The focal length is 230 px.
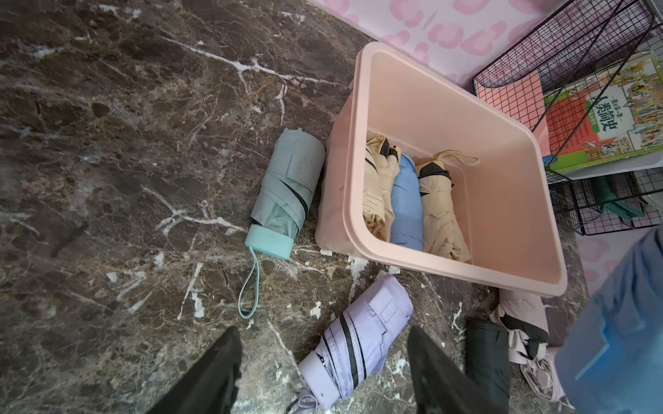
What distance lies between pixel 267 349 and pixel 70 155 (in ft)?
0.926

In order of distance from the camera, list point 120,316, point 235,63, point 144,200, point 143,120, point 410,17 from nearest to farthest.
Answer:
point 120,316 → point 144,200 → point 143,120 → point 235,63 → point 410,17

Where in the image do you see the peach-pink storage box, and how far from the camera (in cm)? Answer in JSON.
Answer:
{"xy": [456, 104], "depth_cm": 29.1}

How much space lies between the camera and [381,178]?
309 mm

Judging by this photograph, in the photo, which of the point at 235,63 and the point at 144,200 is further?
the point at 235,63

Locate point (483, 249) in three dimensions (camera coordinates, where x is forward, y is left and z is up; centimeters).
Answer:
(35.1, -24.3, -6.1)

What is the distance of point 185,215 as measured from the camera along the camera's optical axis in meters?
0.265

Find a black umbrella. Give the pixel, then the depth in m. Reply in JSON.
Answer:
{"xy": [488, 358], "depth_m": 0.339}

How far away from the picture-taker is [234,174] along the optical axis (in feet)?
0.983

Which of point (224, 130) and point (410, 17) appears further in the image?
point (410, 17)

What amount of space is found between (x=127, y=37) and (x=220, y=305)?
0.332 metres

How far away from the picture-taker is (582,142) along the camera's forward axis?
1.529 feet

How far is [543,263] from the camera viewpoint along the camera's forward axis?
0.281 meters

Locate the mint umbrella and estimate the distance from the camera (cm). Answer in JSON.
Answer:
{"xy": [287, 186], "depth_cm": 28.1}

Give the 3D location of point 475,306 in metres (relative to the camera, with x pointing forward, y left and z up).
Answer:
(0.402, -0.263, -0.163)

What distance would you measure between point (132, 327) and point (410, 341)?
26.0 cm

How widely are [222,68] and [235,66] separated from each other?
0.019 m

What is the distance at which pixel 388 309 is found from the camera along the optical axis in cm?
28.4

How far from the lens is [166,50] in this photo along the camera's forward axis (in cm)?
30.7

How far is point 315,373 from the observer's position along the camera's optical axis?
0.249 metres
